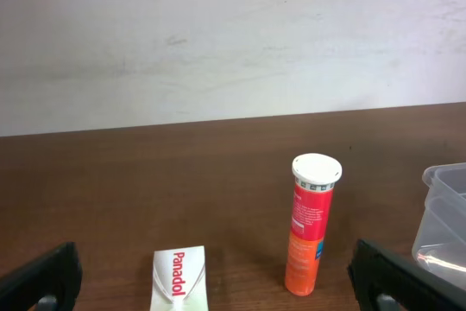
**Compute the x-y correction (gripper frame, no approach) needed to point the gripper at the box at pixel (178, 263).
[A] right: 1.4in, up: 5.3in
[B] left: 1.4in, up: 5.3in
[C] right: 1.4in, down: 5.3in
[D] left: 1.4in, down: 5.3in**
D

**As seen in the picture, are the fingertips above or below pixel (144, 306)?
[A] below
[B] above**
B

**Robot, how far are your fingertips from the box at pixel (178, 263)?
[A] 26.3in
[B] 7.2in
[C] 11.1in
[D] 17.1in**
B

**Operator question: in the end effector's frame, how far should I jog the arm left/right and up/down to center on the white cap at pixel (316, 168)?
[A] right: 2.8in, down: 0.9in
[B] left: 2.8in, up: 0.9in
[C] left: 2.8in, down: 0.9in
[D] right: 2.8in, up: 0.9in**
A

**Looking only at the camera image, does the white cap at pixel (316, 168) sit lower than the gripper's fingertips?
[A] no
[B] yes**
A

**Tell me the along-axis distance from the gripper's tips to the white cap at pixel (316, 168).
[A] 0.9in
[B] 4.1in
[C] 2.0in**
B

